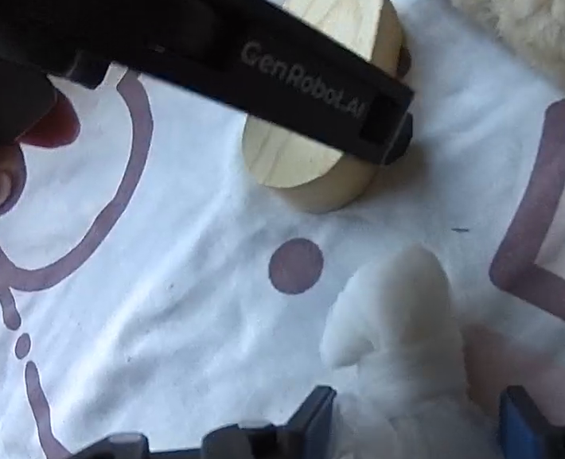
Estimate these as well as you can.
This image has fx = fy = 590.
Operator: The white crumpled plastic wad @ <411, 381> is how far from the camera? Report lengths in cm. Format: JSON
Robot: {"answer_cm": 13.0}
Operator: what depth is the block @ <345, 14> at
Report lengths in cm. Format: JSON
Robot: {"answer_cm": 20.4}
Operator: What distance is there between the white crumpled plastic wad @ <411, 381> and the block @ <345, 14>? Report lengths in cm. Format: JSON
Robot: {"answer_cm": 13.5}
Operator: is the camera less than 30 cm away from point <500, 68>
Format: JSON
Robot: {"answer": true}
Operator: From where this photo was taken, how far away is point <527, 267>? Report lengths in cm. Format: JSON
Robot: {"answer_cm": 16.6}
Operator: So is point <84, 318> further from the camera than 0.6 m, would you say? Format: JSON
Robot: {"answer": false}
